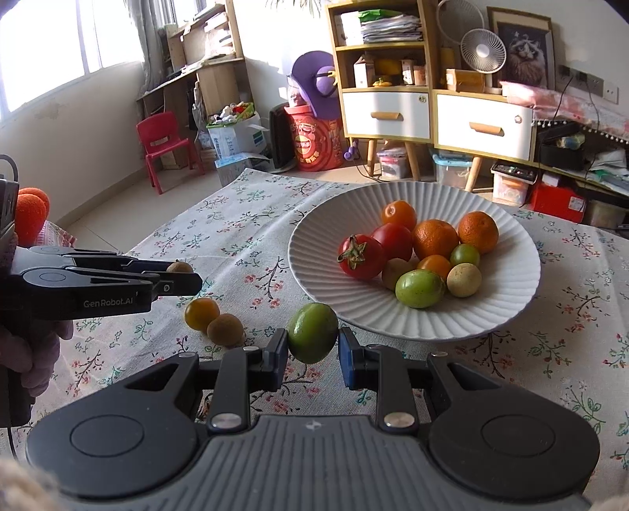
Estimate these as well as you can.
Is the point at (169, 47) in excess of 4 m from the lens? no
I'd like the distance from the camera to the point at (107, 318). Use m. 0.265 m
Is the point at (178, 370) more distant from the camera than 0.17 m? no
